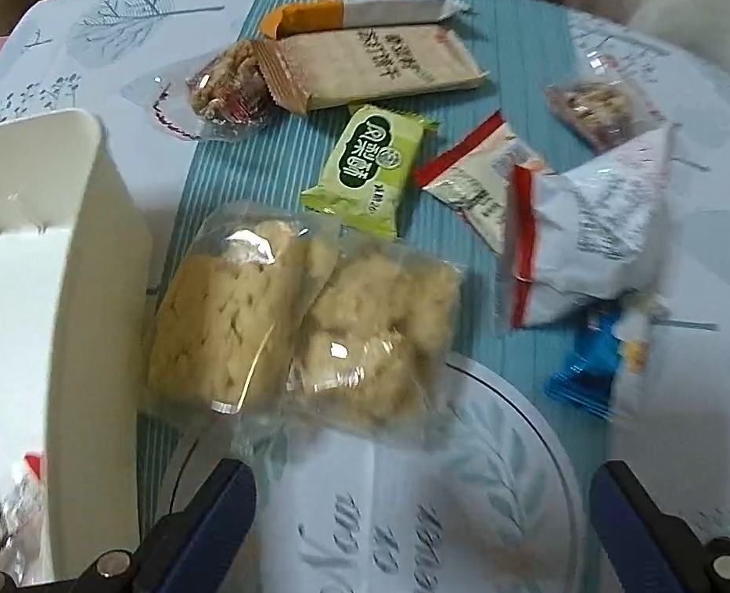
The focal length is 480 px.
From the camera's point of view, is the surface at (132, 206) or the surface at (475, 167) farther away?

My answer is the surface at (475, 167).

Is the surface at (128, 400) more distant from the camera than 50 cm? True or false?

false

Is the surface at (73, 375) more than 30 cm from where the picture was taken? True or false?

false

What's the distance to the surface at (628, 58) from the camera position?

Approximately 29.5 cm.

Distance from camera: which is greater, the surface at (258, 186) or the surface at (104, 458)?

I'd go with the surface at (258, 186).

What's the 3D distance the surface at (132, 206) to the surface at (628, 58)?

That's roughly 34.5 cm.

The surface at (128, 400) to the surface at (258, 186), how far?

~12.1 cm

